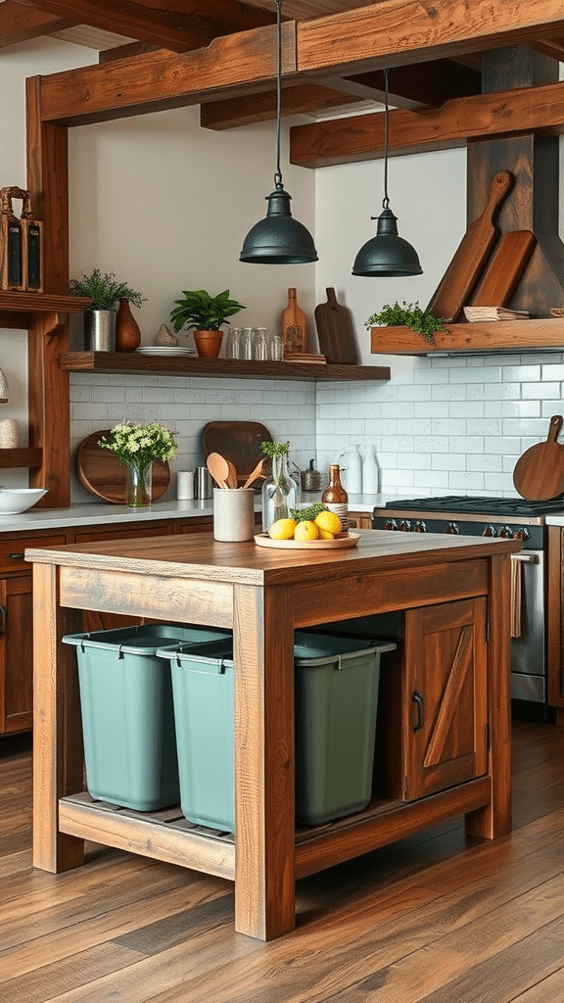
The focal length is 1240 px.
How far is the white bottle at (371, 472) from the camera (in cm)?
745.7
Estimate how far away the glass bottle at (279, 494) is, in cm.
424.2
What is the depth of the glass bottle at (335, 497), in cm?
423.8
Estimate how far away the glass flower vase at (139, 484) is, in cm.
625.8
